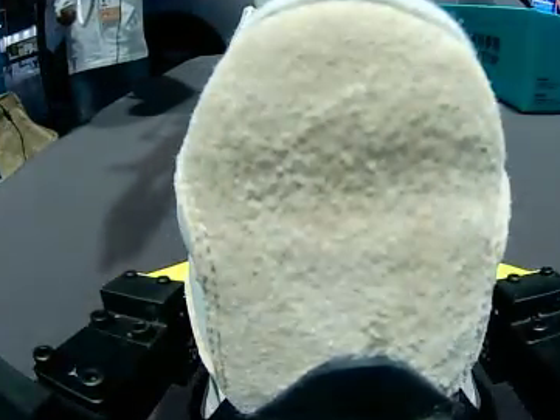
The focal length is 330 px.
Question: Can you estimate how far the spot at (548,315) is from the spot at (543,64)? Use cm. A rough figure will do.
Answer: 40 cm

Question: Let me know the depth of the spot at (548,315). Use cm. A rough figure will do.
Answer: 6 cm

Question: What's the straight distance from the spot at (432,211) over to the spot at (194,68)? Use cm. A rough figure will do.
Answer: 76 cm

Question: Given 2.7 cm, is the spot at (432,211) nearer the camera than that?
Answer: no

